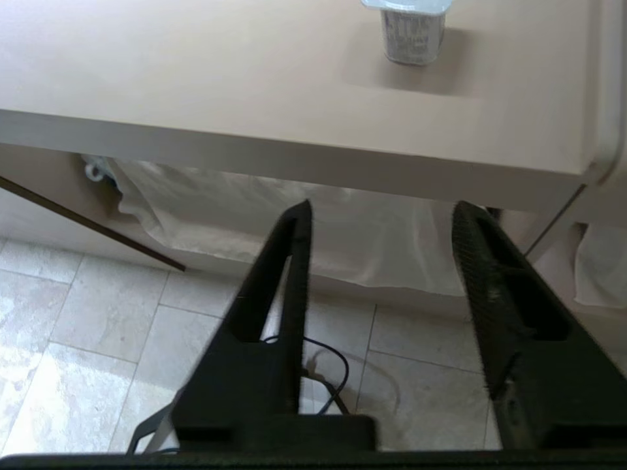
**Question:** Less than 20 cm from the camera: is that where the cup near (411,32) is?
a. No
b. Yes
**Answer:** a

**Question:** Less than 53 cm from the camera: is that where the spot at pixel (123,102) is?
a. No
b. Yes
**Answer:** b

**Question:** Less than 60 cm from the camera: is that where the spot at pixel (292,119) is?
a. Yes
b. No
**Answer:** a

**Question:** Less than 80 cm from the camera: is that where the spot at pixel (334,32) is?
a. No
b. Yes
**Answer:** b

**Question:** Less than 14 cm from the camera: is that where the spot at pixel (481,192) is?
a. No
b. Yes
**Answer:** a

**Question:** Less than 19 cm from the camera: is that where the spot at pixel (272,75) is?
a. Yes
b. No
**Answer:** b

